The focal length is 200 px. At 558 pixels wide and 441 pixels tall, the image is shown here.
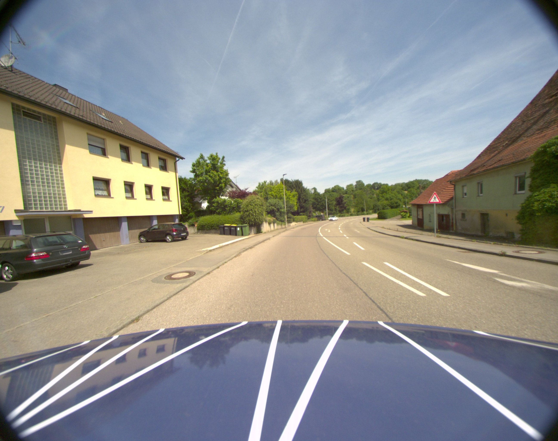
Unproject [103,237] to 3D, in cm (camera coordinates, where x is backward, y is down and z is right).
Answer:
(-1349, 101, -1212)

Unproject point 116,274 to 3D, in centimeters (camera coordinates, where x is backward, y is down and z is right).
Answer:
(-679, 178, -566)

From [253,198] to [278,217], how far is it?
863 centimetres

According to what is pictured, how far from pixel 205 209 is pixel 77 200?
12.0 m

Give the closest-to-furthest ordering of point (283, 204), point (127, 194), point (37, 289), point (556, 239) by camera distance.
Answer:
point (37, 289)
point (556, 239)
point (127, 194)
point (283, 204)

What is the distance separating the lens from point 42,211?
417 inches

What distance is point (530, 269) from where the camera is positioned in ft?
20.4

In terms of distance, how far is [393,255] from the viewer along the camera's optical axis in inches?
353

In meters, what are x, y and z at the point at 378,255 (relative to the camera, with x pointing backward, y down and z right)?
(-8.84, 1.49, 4.46)

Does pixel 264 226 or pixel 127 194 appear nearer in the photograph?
pixel 127 194

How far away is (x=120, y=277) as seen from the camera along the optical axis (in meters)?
6.28

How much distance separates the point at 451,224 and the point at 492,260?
49.0 feet

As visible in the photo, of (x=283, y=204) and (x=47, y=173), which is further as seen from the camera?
(x=283, y=204)

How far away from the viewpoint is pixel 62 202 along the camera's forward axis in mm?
11421

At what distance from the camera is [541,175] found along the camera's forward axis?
29.2 feet

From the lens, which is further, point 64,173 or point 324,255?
point 64,173

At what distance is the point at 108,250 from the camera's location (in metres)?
13.4

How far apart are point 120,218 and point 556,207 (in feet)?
77.3

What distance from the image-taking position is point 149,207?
16.6 metres

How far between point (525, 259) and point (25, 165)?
2245 cm

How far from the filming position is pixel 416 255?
883 cm

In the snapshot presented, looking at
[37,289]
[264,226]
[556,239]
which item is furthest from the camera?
[264,226]

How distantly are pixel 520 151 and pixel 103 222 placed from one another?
27764 millimetres
